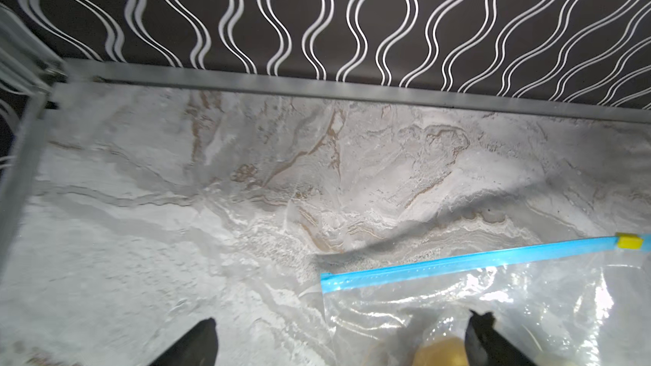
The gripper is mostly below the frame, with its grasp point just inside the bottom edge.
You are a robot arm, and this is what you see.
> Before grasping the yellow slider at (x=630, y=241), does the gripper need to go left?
No
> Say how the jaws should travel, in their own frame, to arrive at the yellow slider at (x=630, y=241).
Right by 22.6 centimeters, down by 3.7 centimeters, forward by 9.6 centimeters
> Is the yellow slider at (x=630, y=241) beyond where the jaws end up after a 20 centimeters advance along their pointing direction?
No
